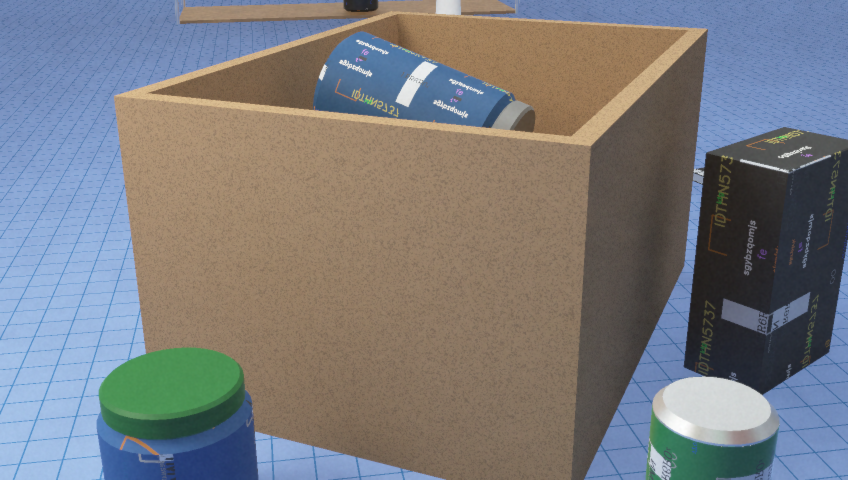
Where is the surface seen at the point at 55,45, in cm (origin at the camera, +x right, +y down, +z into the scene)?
(-78.7, -41.5, 204.9)

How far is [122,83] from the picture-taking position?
168.2cm

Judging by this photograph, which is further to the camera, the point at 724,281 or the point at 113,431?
the point at 724,281

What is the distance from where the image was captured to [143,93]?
598 mm

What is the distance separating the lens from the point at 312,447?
2.043ft

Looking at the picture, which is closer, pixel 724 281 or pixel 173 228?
pixel 173 228

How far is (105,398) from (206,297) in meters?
0.139

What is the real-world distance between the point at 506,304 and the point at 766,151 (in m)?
0.247

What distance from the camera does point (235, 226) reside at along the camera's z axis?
0.589 metres

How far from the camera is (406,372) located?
22.58 inches

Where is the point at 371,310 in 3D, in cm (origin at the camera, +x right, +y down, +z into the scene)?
(-3.1, 4.2, 56.9)

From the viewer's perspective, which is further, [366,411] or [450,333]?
[366,411]

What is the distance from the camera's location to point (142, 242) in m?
0.624

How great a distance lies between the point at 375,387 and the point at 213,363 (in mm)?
110

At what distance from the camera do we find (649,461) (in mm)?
426

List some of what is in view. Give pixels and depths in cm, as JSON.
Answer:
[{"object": "box", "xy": [768, 257], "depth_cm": 64.1}]

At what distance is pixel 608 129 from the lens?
0.513 metres

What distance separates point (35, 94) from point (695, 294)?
50.17 inches
